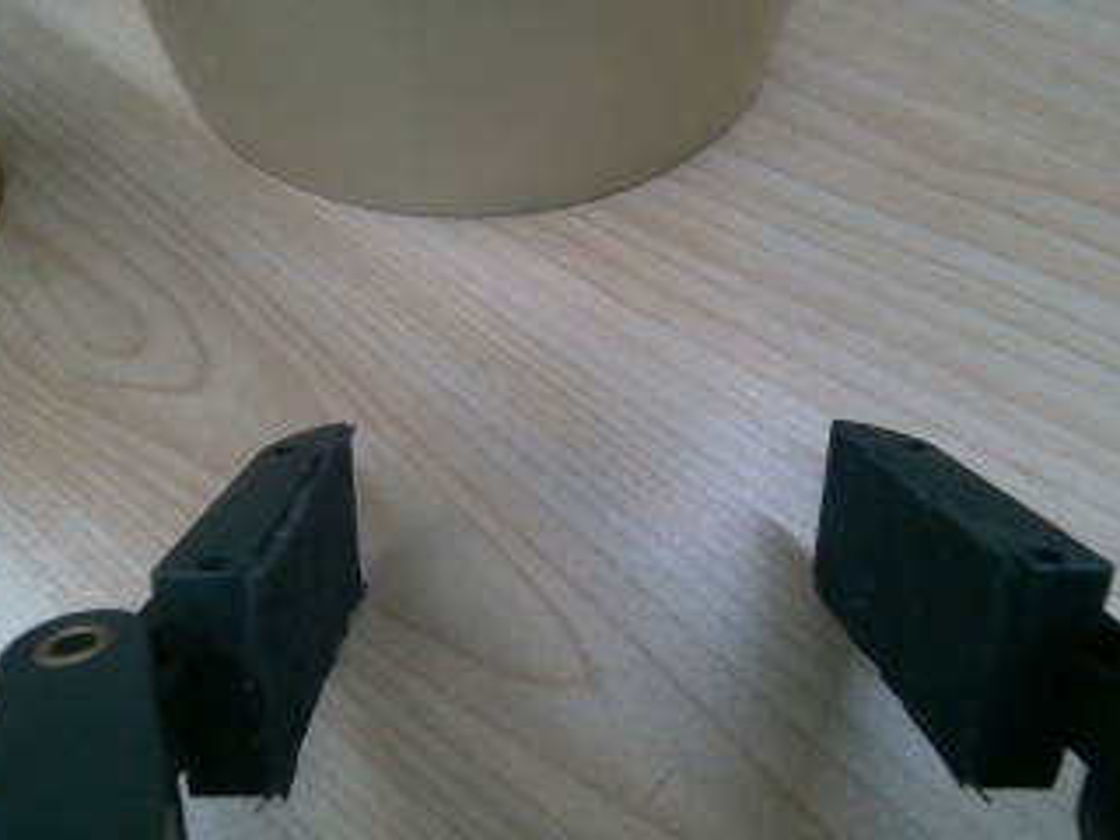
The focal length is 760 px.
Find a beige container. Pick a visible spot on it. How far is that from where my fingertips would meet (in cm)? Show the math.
Where the fingertips would meet: at (584, 463), depth ≈ 11.2 cm
Beige container: at (418, 106), depth ≈ 12.0 cm
Ahead = object depth - fingertip depth = 12.0 - 11.2 = 0.8 cm
Right of the fingertips ≈ -2.6 cm
Down from the fingertips ≈ -5.6 cm
Distance = sqrt(ahead^2 + right^2 + down^2) = sqrt(0.8^2 + (-2.6)^2 + (-5.6)^2) = 6.2 cm
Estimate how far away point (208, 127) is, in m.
0.153
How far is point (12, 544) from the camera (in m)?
0.108
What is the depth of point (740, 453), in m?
0.115
